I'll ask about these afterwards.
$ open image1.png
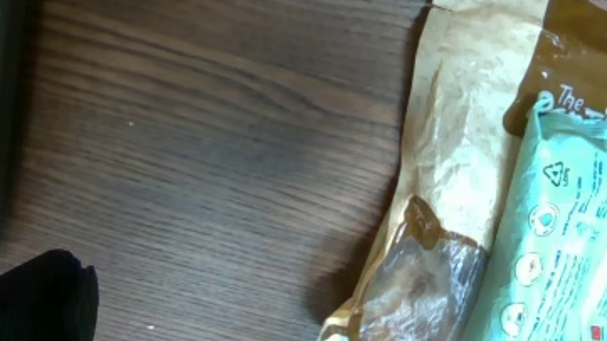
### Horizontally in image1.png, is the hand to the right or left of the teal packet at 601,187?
left

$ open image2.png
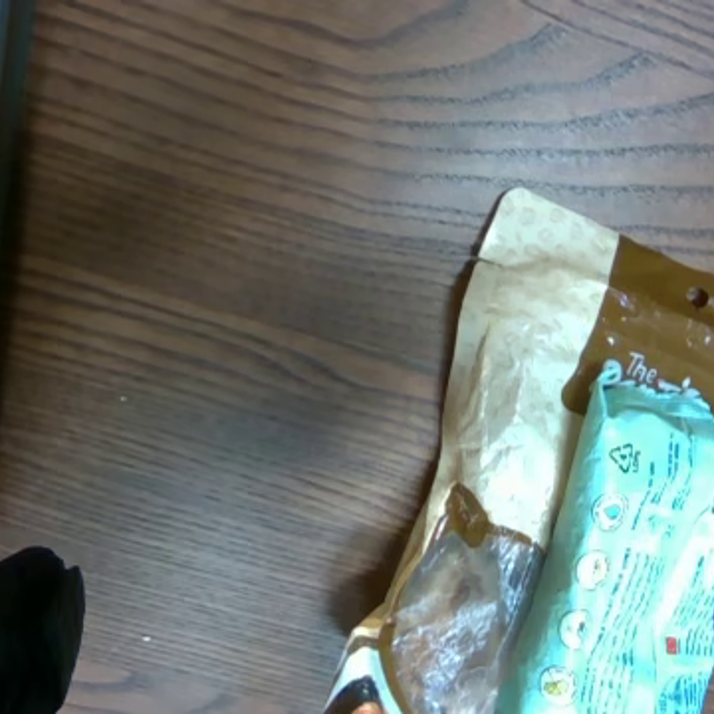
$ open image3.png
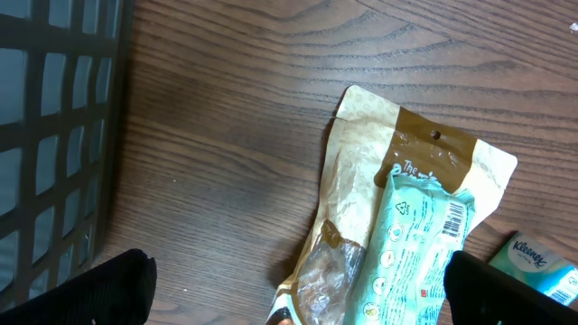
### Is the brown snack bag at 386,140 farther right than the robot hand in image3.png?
yep

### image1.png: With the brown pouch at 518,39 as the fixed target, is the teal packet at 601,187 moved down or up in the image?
up

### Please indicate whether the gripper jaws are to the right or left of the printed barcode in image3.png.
left

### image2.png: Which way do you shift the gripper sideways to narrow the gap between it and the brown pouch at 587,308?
right

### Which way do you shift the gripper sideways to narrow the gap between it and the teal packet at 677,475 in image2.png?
right

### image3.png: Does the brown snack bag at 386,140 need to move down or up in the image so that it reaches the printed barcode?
down

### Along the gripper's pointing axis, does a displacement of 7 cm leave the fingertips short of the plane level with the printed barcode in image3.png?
yep

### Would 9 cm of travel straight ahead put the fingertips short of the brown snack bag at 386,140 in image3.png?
yep

